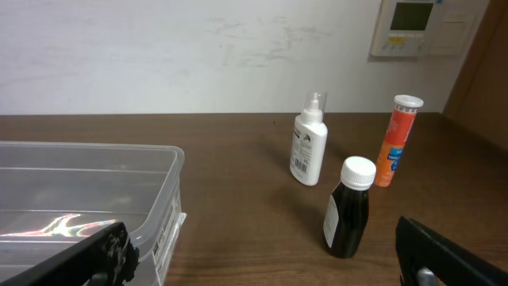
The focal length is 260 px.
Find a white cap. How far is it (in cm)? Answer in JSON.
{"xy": [359, 167], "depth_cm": 24.0}
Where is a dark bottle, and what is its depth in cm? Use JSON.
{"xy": [346, 218], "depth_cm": 25.6}
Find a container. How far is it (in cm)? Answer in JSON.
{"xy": [78, 187], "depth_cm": 30.9}
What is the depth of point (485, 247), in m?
0.30
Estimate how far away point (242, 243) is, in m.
0.30
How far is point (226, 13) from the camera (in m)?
0.52
